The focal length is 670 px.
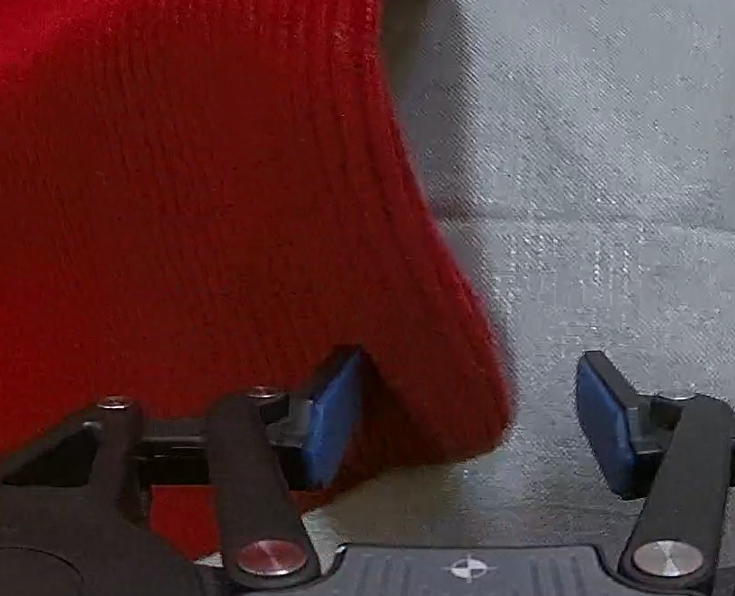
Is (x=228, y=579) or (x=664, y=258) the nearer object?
(x=228, y=579)

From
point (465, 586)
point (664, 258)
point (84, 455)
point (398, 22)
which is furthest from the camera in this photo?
point (398, 22)

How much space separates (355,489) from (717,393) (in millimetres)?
102

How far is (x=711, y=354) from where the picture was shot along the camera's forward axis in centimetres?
16.5

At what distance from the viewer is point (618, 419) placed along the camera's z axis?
9.6cm

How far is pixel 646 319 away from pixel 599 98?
0.219 ft

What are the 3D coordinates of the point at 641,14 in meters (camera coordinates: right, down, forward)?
(0.085, -0.088, 0.185)

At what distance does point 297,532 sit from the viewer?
0.07 meters

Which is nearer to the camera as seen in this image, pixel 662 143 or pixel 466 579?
pixel 466 579

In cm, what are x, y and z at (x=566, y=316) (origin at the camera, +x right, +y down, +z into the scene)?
(5.3, 0.6, 17.6)

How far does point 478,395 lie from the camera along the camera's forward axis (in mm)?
162

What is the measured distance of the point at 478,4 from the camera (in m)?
0.20

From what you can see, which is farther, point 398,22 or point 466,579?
point 398,22

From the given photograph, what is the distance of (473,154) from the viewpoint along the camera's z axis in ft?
0.62

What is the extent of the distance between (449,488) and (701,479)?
11.0cm

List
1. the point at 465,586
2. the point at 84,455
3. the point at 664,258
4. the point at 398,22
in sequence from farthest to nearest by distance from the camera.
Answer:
the point at 398,22, the point at 664,258, the point at 84,455, the point at 465,586

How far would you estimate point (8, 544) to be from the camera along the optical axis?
0.202ft

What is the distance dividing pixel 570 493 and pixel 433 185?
0.09 metres

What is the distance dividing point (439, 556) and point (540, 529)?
11.9 centimetres

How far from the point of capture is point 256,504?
2.89 inches

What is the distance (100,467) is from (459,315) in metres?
0.09

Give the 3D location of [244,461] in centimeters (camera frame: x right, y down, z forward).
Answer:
(-1.6, 2.1, 8.4)

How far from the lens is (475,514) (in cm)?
17.3
